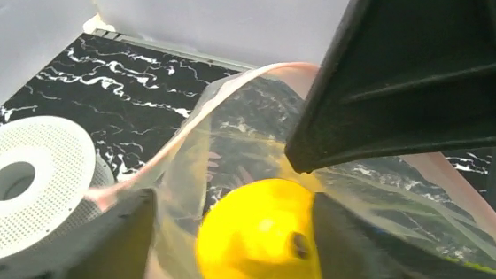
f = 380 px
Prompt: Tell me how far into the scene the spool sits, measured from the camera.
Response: About 16.6 inches

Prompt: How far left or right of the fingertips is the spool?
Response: 10.0 inches left

